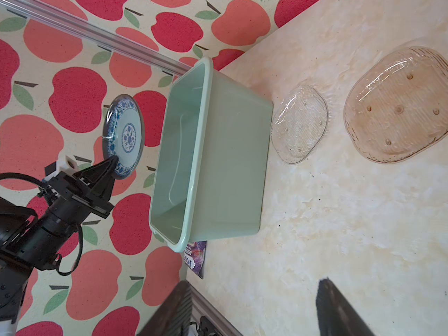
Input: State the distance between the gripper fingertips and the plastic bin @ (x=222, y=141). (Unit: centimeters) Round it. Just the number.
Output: 39
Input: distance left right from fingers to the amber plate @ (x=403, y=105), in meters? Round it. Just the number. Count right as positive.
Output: +0.22
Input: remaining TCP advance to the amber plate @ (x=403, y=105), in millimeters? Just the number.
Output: 270
